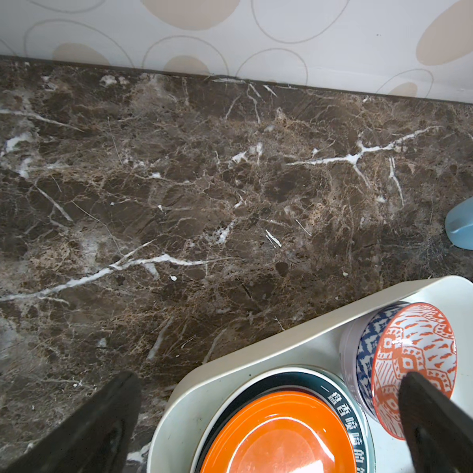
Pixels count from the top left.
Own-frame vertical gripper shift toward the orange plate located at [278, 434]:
down
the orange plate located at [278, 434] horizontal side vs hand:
right
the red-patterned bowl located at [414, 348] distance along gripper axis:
150 mm
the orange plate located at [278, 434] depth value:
244 mm
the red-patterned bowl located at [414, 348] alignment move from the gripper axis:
right by 166 mm, then down by 150 mm
